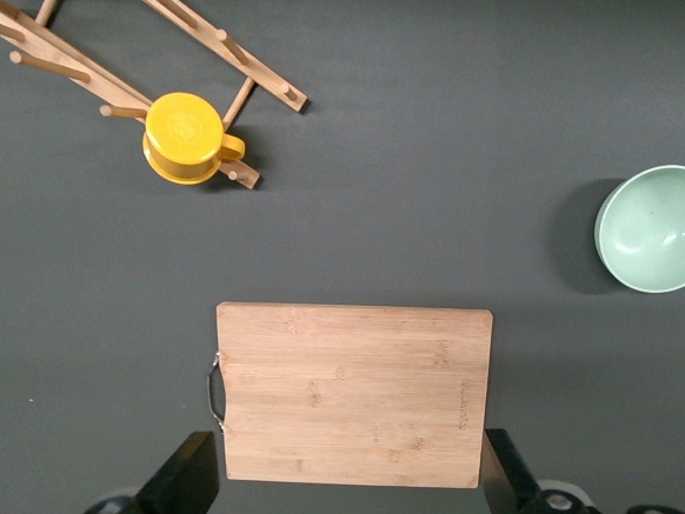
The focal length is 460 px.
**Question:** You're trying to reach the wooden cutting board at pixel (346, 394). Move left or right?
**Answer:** Left

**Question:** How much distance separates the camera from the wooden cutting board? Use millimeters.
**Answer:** 567 millimeters

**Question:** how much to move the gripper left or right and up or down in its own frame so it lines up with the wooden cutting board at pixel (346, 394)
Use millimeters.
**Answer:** 32 millimeters left, then 106 millimeters down

